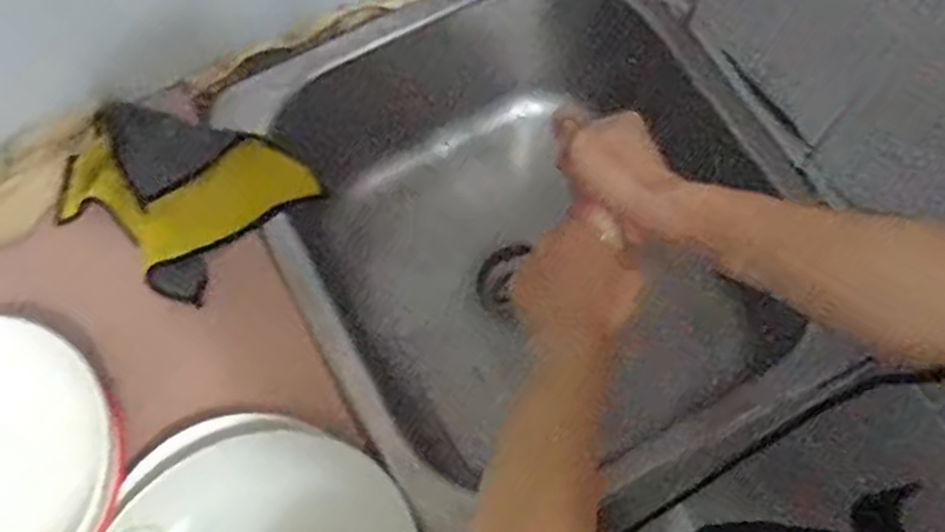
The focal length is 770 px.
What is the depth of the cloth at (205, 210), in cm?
55.9
